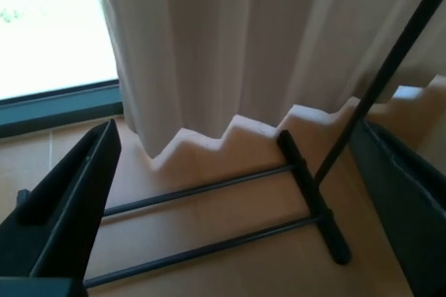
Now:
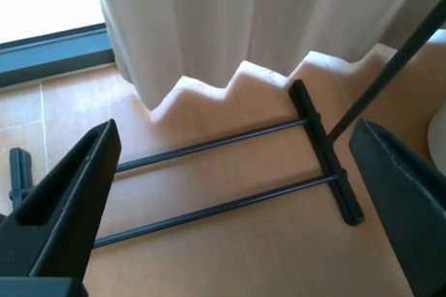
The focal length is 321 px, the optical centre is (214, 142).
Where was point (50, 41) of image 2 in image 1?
[62, 95]
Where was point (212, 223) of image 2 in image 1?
[207, 262]
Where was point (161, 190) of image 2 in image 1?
[159, 231]
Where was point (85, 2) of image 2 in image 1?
[98, 63]
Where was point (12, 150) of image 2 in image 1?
[19, 192]
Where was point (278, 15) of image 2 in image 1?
[264, 74]
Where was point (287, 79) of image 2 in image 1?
[275, 130]
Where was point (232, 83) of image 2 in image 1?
[226, 135]
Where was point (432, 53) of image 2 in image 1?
[401, 107]
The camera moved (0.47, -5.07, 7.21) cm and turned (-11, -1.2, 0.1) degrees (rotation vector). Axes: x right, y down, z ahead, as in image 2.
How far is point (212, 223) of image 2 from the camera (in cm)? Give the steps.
Same point in image 1: (207, 262)
Lens distortion: small
Without the rotation = (207, 262) rotated by (11, 1.2, -0.1) degrees = (214, 196)
Parallax in y = 196 − 223 = -27 px
Pixels from centre = 196 − 142 = 54 px
Depth = (focal length × move down − pixels from centre × move ahead) ÷ parallax = (321 × (-5.07) − 54 × 7.21) ÷ (-27) = (-1627.47 − 389.34) ÷ (-27) = -2016.81 ÷ (-27) = 74.7 cm
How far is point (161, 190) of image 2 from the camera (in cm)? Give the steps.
Same point in image 1: (159, 231)
Lens distortion: small
Without the rotation = (159, 231) rotated by (11, 1.2, -0.1) degrees = (168, 167)
Parallax in y = 167 − 190 = -23 px
Pixels from centre = 167 − 142 = 25 px
Depth = (focal length × move down − pixels from centre × move ahead) ÷ parallax = (321 × (-5.07) − 25 × 7.21) ÷ (-23) = (-1627.47 − 180.25) ÷ (-23) = -1807.72 ÷ (-23) = 78.6 cm
